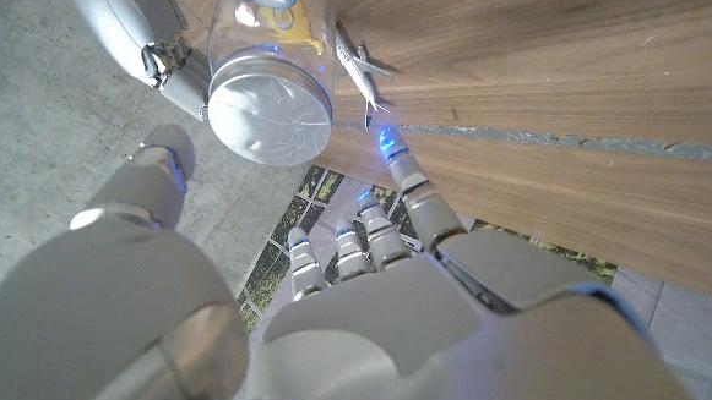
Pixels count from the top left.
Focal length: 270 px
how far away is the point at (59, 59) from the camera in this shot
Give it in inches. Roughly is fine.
25 inches or so.
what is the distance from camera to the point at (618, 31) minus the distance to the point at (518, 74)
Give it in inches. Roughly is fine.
About -3 inches.
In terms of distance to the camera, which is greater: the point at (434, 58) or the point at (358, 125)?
The point at (358, 125), by depth.
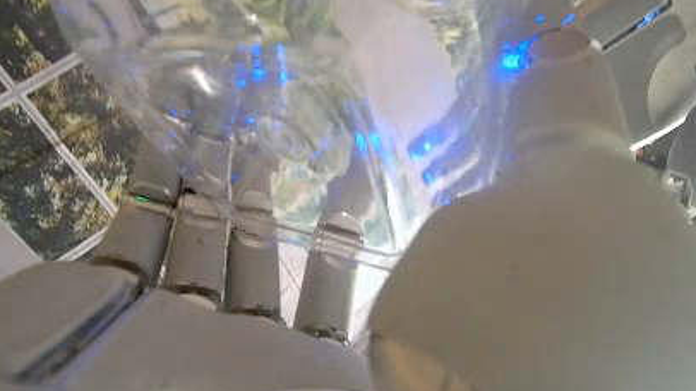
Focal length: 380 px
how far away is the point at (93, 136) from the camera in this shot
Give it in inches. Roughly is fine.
20 inches or so.
